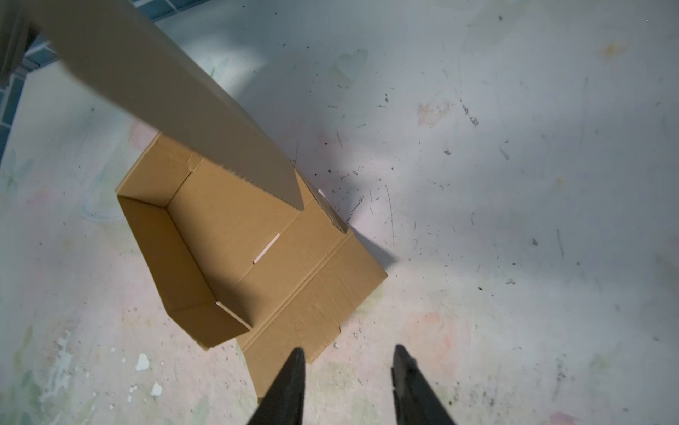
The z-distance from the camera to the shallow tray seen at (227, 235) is 263 mm.
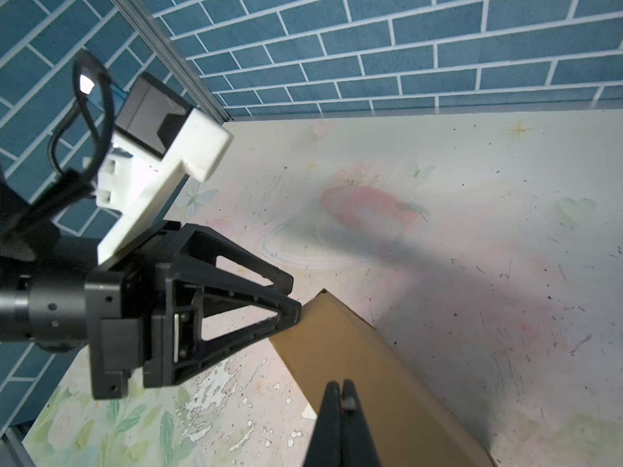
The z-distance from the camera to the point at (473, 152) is 378 mm.
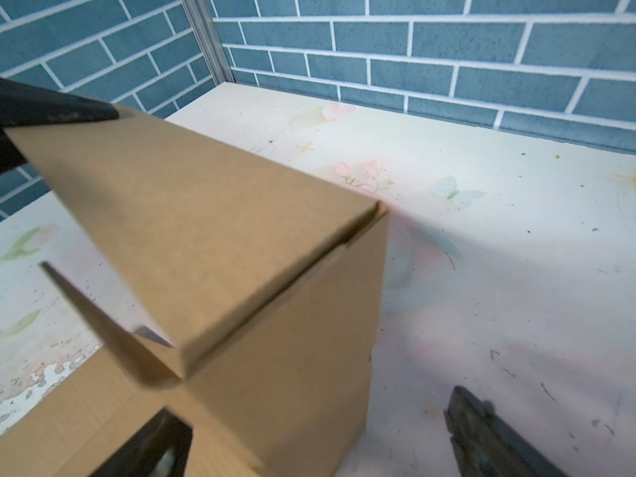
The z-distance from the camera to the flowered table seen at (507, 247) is 224 mm.
